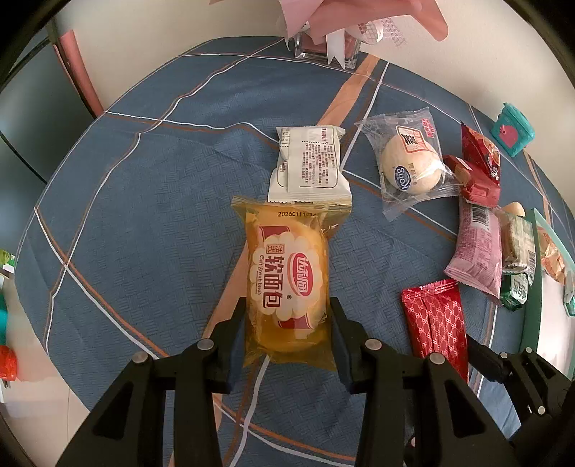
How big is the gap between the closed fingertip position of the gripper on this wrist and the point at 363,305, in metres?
0.054

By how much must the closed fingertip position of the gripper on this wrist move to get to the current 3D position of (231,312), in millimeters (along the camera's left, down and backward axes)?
(36, 8, -7)

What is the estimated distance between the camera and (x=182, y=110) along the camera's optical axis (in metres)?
0.217

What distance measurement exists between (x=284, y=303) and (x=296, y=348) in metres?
0.024

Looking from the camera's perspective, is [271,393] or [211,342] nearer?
[211,342]

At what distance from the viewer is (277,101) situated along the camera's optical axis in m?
0.218

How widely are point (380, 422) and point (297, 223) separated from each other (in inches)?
3.72

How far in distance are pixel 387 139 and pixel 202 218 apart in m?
0.164

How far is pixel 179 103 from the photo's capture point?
0.225 m

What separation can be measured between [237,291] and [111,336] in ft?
0.388

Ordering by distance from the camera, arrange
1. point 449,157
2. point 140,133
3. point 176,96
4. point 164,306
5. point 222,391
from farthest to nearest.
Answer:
point 176,96 → point 140,133 → point 449,157 → point 164,306 → point 222,391

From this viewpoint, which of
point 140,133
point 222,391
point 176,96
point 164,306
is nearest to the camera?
point 222,391

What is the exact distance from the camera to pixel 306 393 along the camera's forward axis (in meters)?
0.119

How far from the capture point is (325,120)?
0.205 m

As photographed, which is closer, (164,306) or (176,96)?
(164,306)

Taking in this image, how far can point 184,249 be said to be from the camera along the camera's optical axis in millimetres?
152

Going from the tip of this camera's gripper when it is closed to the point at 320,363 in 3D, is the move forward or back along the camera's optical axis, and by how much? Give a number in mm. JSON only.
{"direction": "back", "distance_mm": 24}

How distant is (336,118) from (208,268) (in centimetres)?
20.0

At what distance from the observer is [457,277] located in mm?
132

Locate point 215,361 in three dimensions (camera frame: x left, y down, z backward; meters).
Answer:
(0.027, 0.043, -0.072)

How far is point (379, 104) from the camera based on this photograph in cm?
22.3

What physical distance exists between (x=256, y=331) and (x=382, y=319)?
0.090m

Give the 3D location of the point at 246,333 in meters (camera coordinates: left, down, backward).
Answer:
(0.019, 0.041, -0.100)

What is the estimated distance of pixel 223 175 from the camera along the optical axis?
0.571 ft

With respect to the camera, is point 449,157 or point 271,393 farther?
point 449,157

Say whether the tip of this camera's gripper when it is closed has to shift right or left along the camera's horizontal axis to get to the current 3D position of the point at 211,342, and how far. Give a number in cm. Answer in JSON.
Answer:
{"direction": "left", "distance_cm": 2.9}

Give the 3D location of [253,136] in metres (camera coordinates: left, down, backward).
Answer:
(0.031, -0.105, -0.190)
